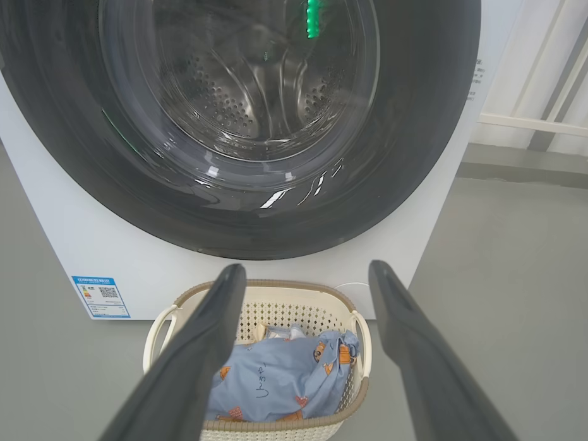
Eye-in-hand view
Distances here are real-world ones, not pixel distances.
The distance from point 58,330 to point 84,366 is four inches.
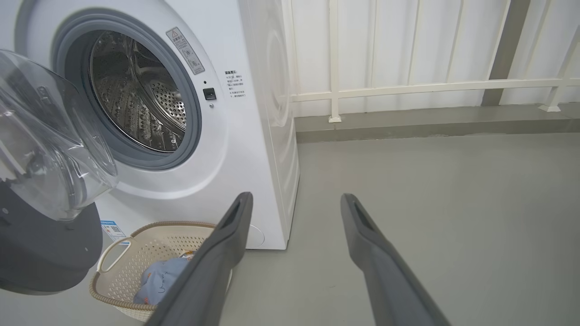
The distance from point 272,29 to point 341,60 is twenty-eight inches.
